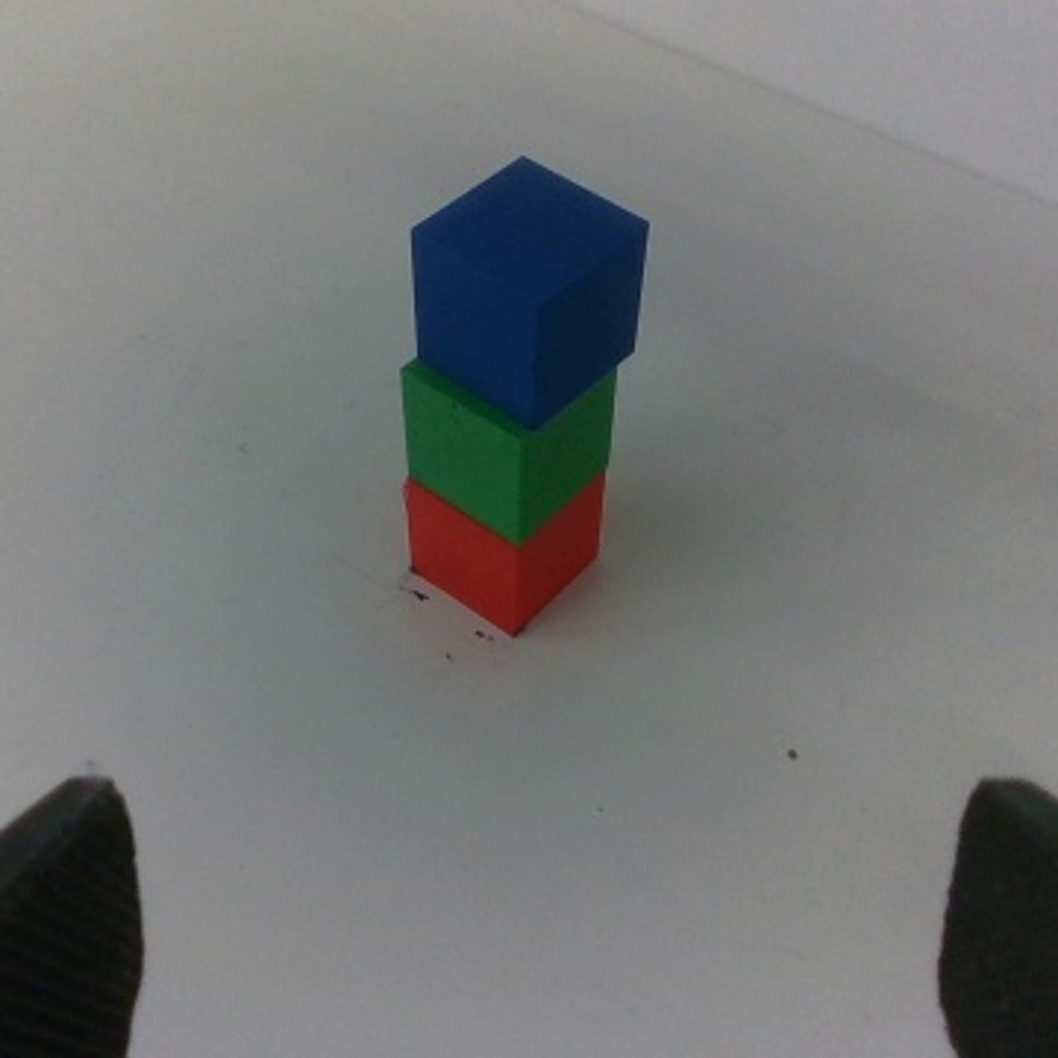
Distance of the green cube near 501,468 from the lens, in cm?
40.9 centimeters
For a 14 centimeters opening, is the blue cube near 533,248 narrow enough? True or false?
True
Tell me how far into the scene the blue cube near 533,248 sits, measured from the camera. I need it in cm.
37.2 centimeters
